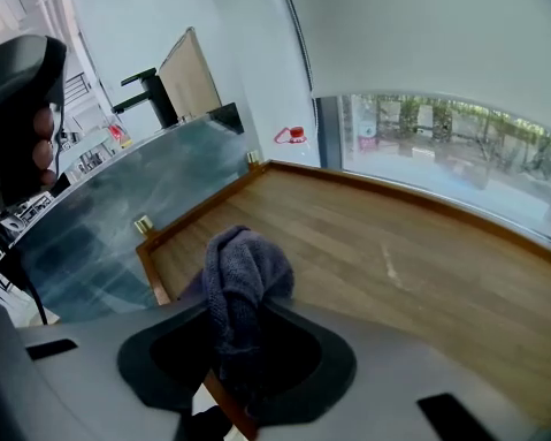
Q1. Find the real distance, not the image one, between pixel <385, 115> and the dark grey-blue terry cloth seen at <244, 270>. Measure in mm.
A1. I get 825 mm.

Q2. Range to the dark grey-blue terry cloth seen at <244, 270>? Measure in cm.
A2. It's 9.8 cm away.

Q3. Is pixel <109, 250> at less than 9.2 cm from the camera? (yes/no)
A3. no

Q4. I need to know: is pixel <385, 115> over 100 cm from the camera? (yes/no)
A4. no

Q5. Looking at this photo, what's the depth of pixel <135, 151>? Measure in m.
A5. That's 0.190 m.

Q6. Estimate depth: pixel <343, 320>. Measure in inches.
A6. Maybe 3.1 in.

